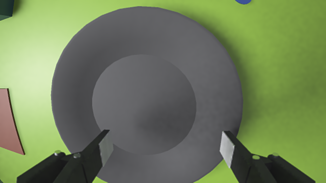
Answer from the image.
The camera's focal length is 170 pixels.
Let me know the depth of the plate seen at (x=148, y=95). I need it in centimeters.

16.0 cm

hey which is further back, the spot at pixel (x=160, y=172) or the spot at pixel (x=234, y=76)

the spot at pixel (x=160, y=172)

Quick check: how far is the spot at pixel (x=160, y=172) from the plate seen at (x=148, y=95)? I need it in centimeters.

8.7 cm

